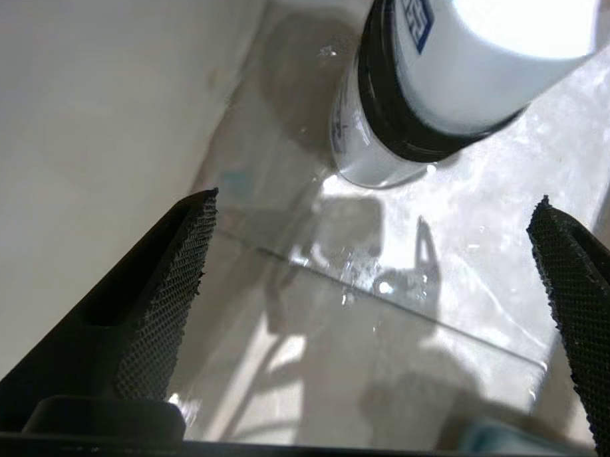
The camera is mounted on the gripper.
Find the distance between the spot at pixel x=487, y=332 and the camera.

roughly 0.336 m

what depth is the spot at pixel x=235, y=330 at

roughly 0.327 m

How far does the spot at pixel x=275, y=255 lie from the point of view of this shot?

roughly 0.332 m

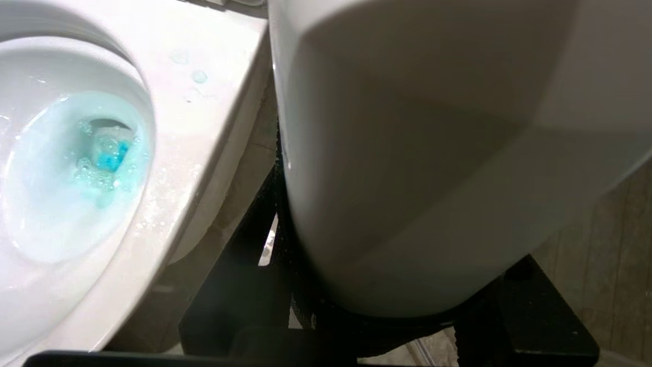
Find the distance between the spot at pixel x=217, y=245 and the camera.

roughly 0.742 m

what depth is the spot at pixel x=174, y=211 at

roughly 0.360 m

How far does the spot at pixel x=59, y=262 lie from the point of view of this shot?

roughly 0.462 m

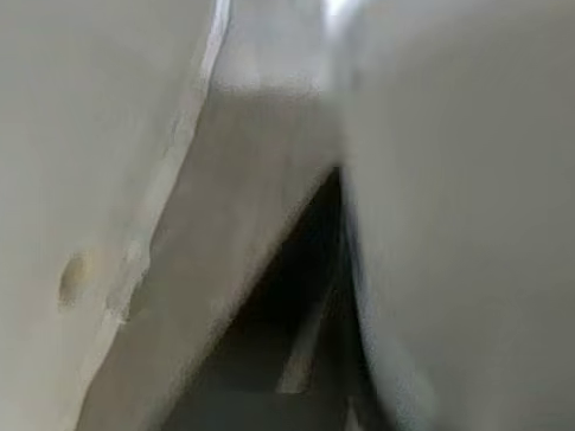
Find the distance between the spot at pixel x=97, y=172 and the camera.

roughly 0.270 m

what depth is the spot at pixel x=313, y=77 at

roughly 0.296 m

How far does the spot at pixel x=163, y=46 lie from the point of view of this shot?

roughly 0.287 m

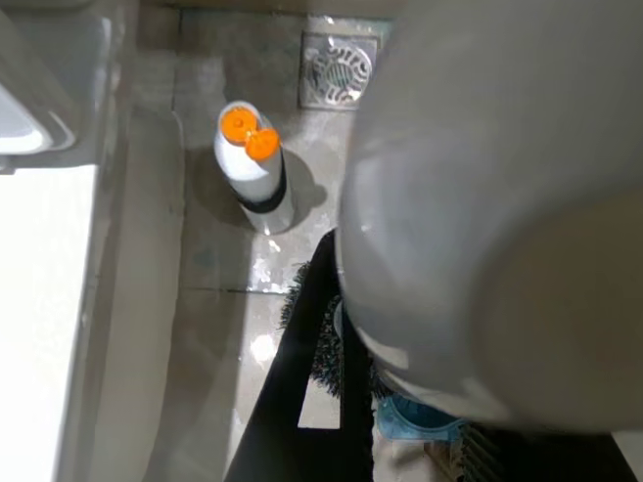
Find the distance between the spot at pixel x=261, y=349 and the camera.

roughly 0.769 m

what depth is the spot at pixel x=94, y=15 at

roughly 0.377 m

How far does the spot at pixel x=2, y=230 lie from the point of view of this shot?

roughly 0.371 m

